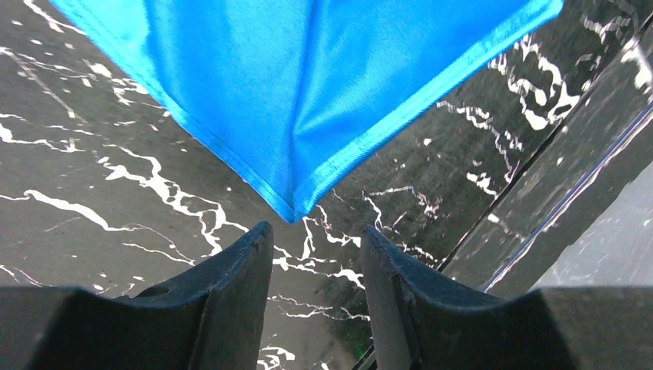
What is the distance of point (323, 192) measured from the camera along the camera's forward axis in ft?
0.72

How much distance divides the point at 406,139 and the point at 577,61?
0.15 meters

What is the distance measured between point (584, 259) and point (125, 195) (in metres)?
0.46

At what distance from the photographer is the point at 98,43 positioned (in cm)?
17.8

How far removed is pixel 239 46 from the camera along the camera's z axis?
19.5cm

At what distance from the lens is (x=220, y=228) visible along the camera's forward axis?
24.5cm

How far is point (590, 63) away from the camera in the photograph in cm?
25.9

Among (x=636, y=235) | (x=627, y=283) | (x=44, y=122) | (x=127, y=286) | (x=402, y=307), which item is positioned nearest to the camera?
(x=402, y=307)

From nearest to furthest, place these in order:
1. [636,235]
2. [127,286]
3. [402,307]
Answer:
[402,307]
[127,286]
[636,235]

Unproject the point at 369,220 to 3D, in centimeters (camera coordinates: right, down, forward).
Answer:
(4.0, 2.6, 27.4)

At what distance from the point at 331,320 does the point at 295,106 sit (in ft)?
0.67

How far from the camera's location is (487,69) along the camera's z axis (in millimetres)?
241

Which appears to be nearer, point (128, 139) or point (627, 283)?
point (128, 139)

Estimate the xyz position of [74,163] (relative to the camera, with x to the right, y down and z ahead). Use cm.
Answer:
(-15.2, -1.5, 20.3)

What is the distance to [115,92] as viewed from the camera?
0.631 feet

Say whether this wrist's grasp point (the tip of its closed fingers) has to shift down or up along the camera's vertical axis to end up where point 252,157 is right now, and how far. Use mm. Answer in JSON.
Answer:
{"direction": "up", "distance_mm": 38}

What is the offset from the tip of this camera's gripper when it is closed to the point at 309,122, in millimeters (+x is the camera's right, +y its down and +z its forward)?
(-4, -60, 65)

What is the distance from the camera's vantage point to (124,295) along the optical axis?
0.26 metres

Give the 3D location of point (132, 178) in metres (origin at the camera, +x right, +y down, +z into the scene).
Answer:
(-0.122, -0.006, 0.215)

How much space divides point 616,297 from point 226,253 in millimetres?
93

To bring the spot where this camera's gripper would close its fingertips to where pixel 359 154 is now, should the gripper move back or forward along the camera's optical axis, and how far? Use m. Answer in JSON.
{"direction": "forward", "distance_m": 0.067}

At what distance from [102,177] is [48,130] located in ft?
0.12

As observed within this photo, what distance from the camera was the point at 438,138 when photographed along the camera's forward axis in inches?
10.07

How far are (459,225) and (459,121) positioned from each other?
0.323 ft

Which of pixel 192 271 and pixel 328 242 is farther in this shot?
pixel 328 242

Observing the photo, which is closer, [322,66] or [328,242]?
[322,66]

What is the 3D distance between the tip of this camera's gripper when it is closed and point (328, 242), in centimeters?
12.7
